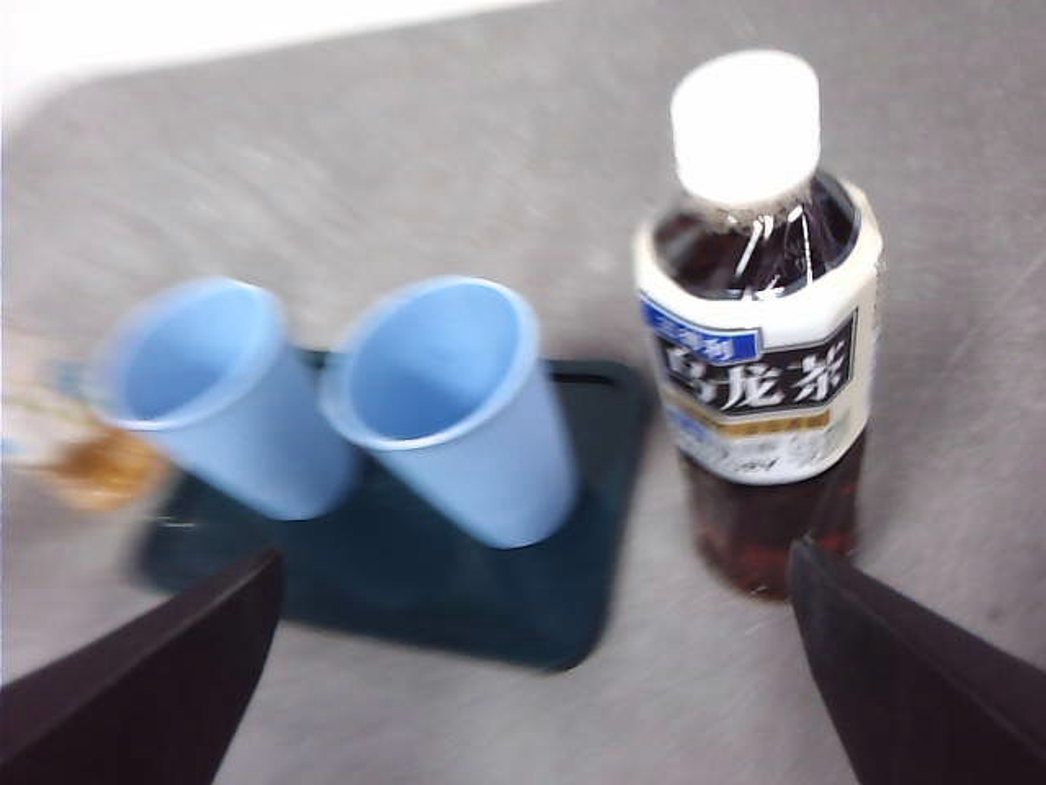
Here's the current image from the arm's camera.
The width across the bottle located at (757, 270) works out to 5.9 cm.
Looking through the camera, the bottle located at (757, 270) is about 16.9 cm away.
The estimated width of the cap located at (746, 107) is 3.1 cm.
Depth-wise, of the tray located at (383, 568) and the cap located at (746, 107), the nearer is the cap.
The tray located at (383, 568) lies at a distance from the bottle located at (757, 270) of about 25.3 cm.
